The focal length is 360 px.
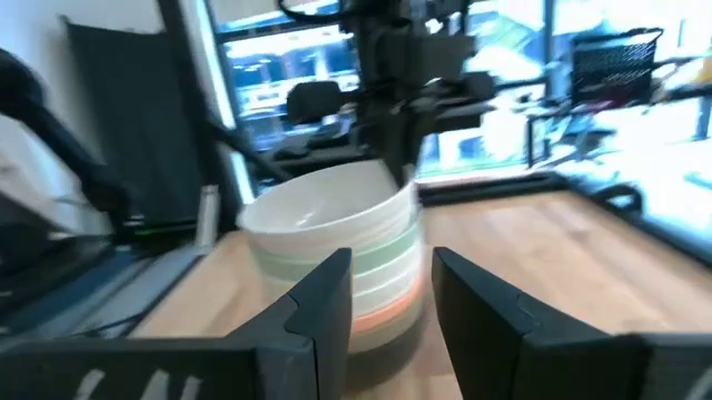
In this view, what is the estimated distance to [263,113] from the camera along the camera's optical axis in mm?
3553

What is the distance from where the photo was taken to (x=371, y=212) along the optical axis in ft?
0.794

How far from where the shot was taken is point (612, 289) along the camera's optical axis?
1.421 feet

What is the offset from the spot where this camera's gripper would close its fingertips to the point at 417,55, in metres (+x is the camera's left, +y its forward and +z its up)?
(-0.030, 0.153, 0.124)

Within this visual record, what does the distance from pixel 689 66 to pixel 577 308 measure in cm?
306.2

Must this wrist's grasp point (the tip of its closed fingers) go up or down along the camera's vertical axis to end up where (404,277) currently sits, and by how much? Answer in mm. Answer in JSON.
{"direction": "down", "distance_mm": 40}

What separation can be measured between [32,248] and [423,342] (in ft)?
6.018

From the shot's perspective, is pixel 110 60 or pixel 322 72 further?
pixel 322 72

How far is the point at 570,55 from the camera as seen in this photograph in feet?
7.163

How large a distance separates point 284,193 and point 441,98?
170mm

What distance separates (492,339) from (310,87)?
25.6 cm

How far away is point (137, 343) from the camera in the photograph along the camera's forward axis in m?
0.036

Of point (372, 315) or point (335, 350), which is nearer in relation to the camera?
point (335, 350)

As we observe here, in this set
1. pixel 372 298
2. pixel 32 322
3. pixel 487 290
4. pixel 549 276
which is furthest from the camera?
pixel 32 322

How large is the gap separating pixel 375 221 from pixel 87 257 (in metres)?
1.665

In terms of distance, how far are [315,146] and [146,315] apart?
846 mm

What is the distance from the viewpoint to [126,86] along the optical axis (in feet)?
8.421

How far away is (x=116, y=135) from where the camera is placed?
2607 mm

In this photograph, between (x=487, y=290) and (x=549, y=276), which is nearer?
(x=487, y=290)

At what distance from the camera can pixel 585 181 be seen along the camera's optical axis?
0.725 meters

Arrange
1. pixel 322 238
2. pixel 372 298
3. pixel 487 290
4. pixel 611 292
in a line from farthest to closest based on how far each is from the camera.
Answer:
pixel 611 292 > pixel 372 298 > pixel 322 238 > pixel 487 290

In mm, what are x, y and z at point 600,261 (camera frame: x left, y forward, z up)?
(-326, 492, -84)

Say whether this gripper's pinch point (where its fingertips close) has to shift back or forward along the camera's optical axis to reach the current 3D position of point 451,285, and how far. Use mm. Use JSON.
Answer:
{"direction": "back", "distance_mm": 21}

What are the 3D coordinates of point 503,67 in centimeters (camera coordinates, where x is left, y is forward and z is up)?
(-138.0, 353.2, 130.7)

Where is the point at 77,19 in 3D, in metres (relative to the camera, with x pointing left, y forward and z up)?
(1.924, 2.419, 1.222)

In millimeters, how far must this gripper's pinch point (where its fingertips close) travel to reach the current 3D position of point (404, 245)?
161

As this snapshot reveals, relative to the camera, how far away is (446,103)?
332mm
